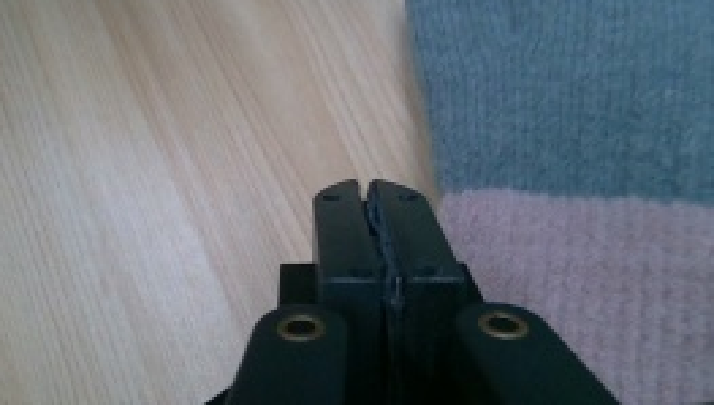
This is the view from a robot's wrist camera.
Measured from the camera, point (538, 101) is 0.155 m away.
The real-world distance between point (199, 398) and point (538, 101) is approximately 0.115 m.
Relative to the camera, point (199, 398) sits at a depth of 0.148 m.
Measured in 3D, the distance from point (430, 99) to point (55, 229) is 0.113 m.
